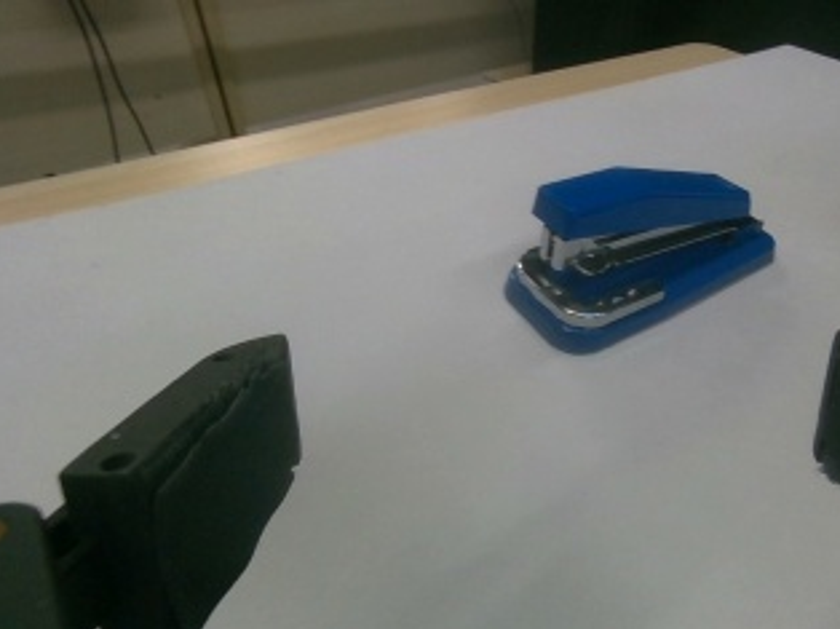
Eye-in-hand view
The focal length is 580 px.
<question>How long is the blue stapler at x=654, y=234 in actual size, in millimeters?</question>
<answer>~118 mm</answer>
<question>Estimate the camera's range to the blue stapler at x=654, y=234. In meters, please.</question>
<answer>~0.252 m</answer>
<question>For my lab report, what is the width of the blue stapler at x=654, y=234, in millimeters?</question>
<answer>~67 mm</answer>
